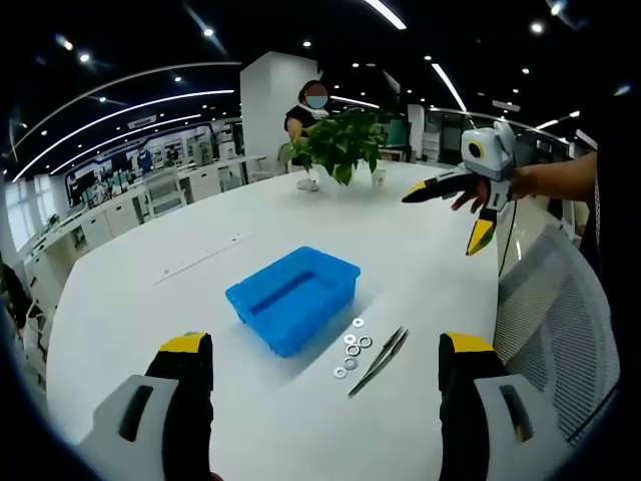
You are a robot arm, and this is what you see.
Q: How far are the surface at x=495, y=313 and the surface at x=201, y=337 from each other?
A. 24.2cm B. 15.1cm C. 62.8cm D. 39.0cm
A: D
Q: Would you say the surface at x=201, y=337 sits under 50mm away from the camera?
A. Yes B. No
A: B
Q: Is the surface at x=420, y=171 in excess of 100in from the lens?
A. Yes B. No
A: B
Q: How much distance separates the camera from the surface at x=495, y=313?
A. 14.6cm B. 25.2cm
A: B
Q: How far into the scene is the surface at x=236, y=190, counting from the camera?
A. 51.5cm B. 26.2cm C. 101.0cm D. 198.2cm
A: C
